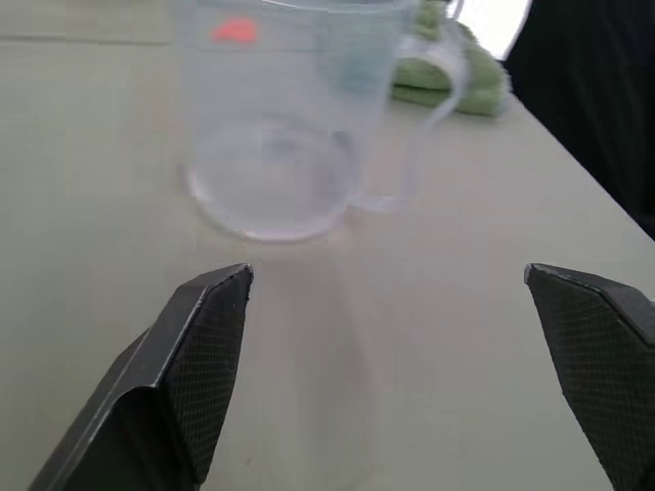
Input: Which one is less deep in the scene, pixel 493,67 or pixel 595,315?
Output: pixel 595,315
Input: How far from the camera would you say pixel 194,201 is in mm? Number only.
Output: 197
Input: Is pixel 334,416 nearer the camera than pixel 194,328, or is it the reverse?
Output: pixel 194,328
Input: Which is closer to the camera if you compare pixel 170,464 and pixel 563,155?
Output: pixel 170,464
